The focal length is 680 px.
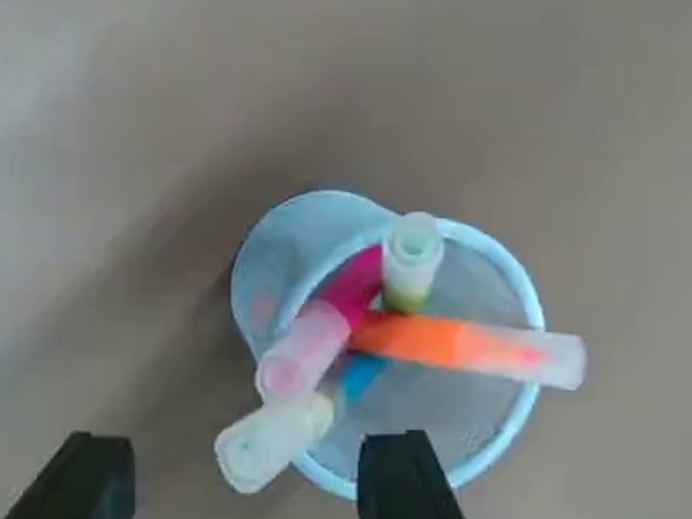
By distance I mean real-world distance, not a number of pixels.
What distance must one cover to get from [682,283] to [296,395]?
0.25 m

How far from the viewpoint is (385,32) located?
0.902 feet

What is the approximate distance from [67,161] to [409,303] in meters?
0.14

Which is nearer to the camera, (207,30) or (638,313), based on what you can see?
(207,30)

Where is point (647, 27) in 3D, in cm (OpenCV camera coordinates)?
(13.5, -10.5, 31.1)

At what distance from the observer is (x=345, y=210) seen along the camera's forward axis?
266 millimetres

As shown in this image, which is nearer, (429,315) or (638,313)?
(429,315)

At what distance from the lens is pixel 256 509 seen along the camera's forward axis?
0.30 metres

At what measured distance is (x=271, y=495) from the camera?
30.5 cm

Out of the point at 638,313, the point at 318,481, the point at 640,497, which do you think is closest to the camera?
the point at 318,481

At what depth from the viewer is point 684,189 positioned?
337 mm

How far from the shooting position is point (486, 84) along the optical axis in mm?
294

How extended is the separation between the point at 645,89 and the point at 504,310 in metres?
0.16

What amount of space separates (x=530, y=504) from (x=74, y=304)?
0.798 feet

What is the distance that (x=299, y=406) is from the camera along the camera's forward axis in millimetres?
172

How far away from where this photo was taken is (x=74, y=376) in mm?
266

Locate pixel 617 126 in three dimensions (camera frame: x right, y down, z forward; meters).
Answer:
(0.124, -0.061, 0.318)

